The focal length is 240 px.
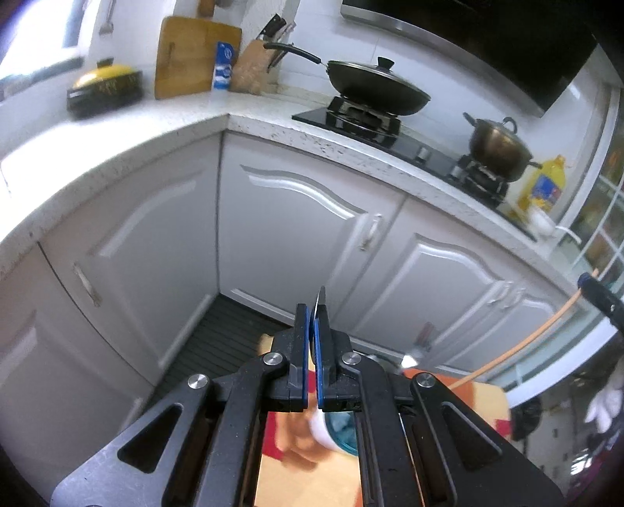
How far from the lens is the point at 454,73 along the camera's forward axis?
0.62 meters

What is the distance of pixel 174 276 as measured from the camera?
0.57 m

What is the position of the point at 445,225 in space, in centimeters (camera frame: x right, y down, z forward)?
(31.5, -6.8, 48.7)

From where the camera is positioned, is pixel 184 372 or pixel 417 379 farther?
pixel 184 372

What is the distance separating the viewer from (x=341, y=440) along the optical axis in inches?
7.68

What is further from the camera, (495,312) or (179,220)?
(495,312)

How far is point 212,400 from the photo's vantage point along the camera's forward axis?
2.45 inches

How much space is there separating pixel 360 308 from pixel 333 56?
0.98 meters

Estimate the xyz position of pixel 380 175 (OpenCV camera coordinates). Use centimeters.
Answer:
(14.3, -16.0, 45.0)

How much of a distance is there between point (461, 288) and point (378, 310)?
269 millimetres

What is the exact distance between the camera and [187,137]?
36.6 cm

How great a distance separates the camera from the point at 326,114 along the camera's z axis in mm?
619

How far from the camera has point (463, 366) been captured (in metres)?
0.81

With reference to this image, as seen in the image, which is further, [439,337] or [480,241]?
[439,337]

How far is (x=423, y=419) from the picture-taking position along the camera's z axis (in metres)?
0.05

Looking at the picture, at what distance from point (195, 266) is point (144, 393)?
453mm

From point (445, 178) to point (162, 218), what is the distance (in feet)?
2.08
